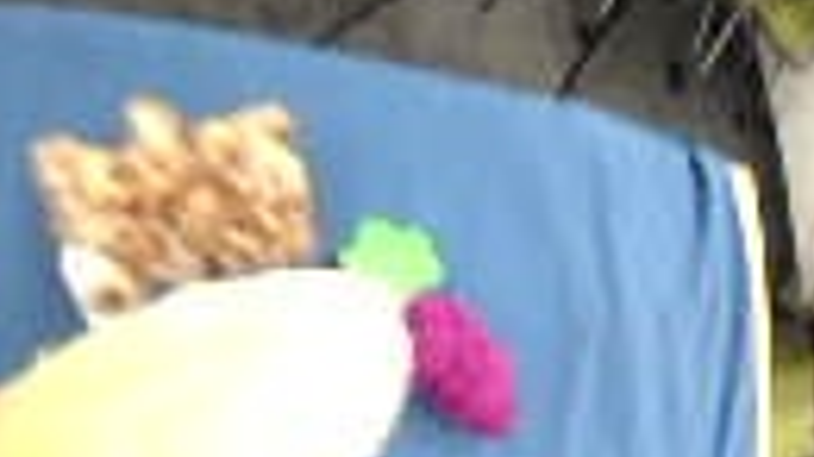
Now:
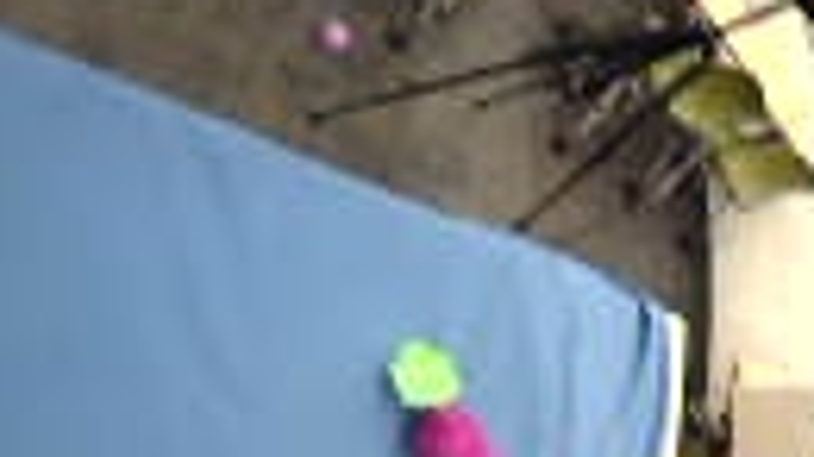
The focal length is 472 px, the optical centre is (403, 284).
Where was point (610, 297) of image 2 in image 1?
[647, 146]
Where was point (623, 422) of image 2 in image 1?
[691, 301]
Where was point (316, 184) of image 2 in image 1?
[214, 56]
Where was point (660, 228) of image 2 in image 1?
[715, 107]
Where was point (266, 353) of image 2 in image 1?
hidden
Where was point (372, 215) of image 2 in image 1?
[295, 78]
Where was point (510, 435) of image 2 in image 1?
[539, 332]
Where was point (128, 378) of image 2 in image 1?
[14, 315]
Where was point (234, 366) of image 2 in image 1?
hidden
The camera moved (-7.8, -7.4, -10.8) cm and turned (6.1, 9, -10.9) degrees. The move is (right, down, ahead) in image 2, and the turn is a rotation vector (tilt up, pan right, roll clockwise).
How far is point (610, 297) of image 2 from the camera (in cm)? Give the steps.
Match in image 1: (647, 146)
Lens distortion: too large to triangulate
Depth ≈ 67.5 cm
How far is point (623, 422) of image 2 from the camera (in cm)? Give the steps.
Match in image 1: (691, 301)
Lens distortion: too large to triangulate
Depth ≈ 66.3 cm
